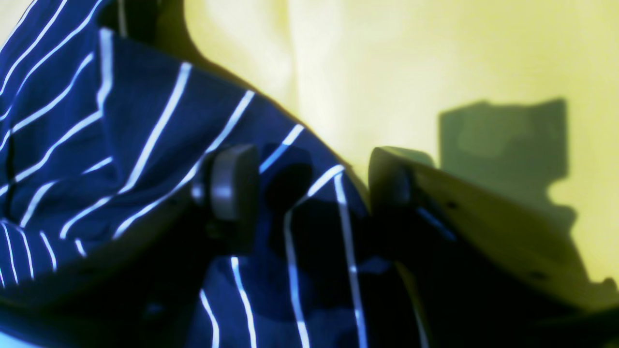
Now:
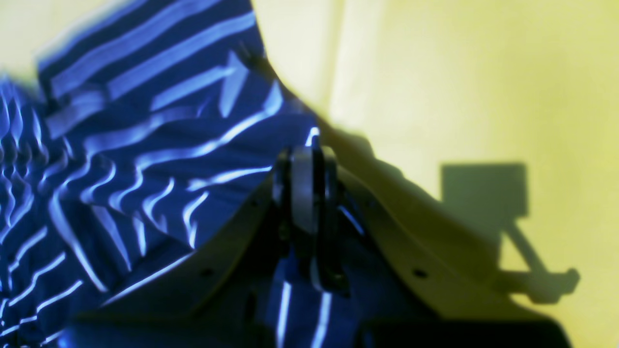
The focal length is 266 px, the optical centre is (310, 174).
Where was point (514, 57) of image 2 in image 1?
out of view
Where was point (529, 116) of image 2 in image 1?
out of view
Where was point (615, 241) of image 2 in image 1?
out of view
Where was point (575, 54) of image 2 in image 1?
out of view
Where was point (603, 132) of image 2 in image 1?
out of view
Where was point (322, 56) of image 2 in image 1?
out of view
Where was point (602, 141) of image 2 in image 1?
out of view
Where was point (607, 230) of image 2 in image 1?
out of view
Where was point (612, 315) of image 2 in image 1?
out of view
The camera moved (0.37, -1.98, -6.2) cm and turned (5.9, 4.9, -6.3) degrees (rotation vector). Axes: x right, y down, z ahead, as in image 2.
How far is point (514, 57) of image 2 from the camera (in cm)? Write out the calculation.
Same point in image 1: out of view, so can't triangulate
Depth by eye ≈ 16.4 cm
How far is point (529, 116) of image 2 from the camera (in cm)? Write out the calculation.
Same point in image 1: out of view, so can't triangulate
Depth by eye ≈ 16.1 cm
